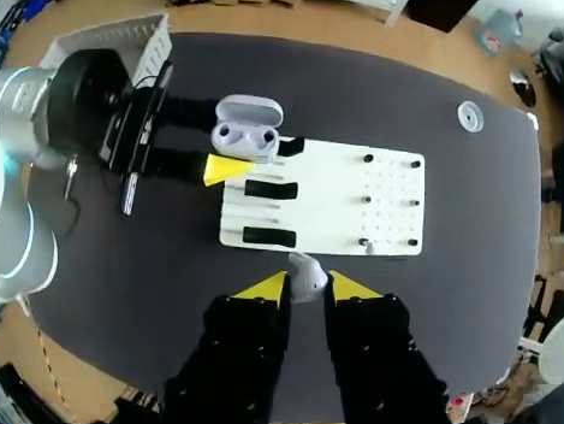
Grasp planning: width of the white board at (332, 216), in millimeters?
158 mm, roughly.

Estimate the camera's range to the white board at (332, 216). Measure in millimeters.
Roughly 350 mm from the viewpoint.

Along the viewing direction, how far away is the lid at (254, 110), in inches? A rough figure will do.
7 in, roughly.

